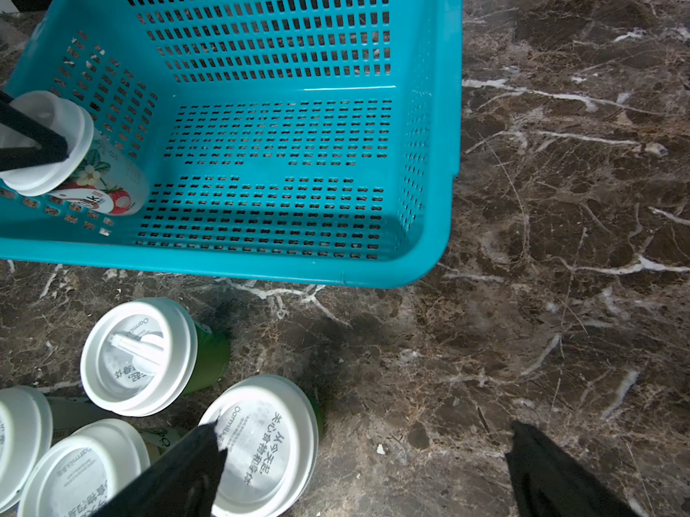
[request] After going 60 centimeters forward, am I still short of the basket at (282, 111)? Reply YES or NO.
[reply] NO
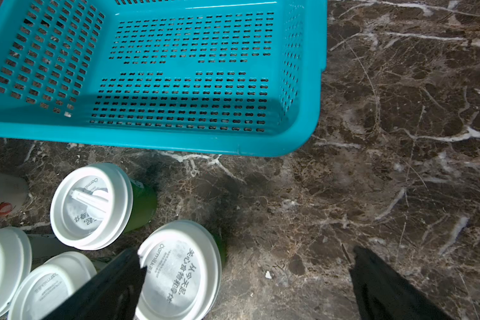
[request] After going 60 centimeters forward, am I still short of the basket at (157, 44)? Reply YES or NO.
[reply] NO
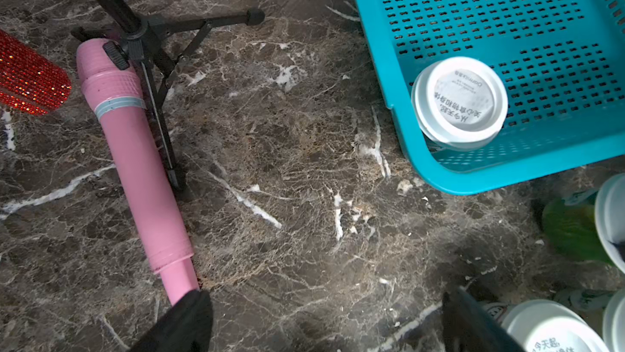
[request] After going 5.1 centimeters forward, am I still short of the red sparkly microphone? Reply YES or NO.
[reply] YES
